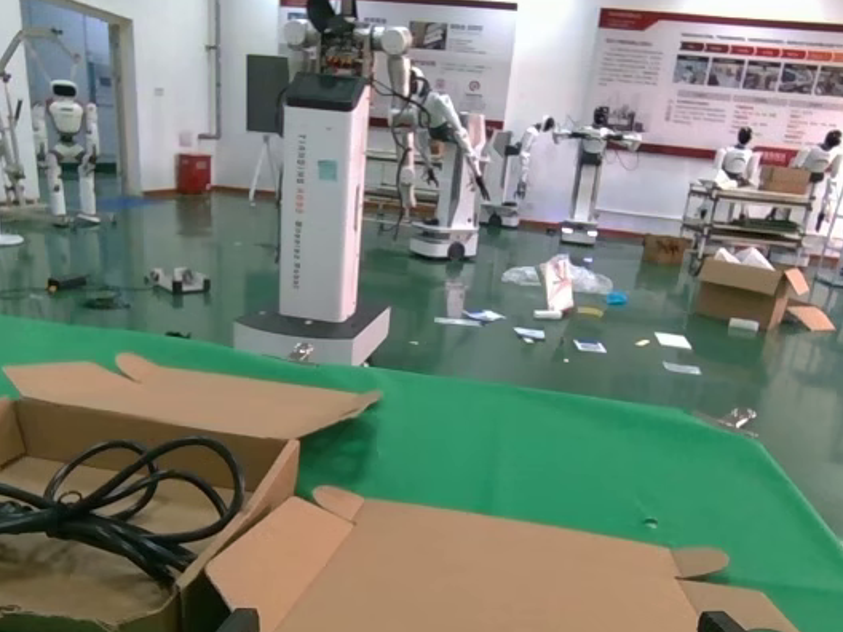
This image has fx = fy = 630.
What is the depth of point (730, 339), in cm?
411.4
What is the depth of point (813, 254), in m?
6.24
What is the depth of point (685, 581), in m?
0.43
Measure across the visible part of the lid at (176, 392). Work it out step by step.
Real size ~ 30.3 cm
Opposite edges: (7, 367), (346, 419)
Apparent size = sqrt((346 - 7)**2 + (419 - 367)**2) = 343 px
